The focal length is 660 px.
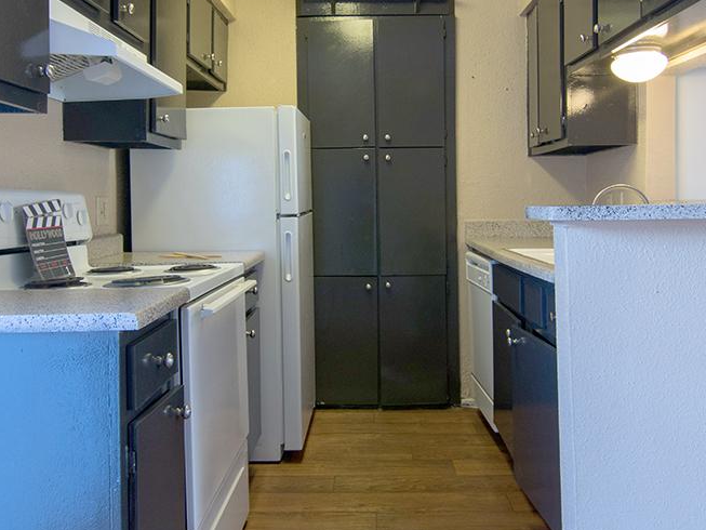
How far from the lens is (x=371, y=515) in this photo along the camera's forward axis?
2552 mm

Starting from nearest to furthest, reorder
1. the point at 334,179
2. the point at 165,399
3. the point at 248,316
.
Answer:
the point at 165,399, the point at 248,316, the point at 334,179

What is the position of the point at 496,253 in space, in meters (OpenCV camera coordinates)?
(0.62, -0.05, 2.81)

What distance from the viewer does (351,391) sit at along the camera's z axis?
12.7 ft

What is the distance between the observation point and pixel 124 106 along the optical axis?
2.53m

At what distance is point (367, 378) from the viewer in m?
3.86

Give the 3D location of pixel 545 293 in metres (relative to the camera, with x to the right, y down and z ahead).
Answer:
(0.61, 0.09, 2.08)

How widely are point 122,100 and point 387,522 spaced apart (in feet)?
6.07

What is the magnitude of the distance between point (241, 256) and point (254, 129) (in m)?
0.61

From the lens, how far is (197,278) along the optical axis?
2.07 metres

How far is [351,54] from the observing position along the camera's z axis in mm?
3810

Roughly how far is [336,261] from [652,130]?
1.82 metres

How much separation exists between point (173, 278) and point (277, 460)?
1358 millimetres

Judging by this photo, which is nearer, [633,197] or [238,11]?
[633,197]

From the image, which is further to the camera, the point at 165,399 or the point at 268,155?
the point at 268,155

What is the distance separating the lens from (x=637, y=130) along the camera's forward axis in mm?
2961

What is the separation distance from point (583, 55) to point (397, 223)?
4.72 feet

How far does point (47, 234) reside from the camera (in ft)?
6.81

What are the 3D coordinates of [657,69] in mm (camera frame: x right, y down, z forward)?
(1183, -756, 2476)

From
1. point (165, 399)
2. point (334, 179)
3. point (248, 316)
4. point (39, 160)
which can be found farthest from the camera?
point (334, 179)

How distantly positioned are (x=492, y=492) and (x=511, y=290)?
834mm

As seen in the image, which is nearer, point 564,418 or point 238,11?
point 564,418

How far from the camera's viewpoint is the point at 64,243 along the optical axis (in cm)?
214
